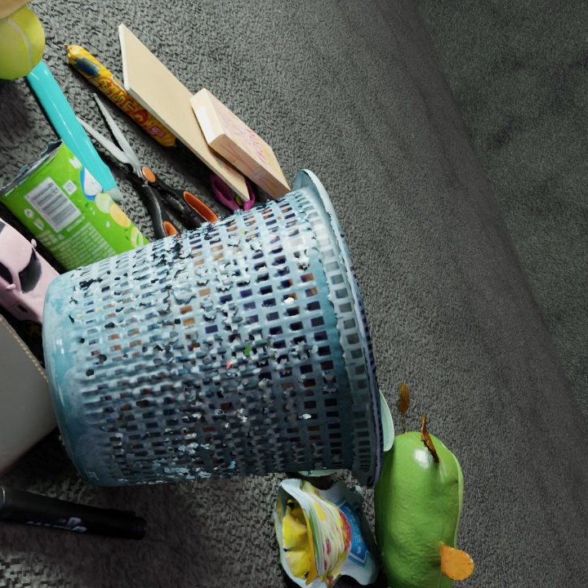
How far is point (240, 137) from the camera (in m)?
0.930
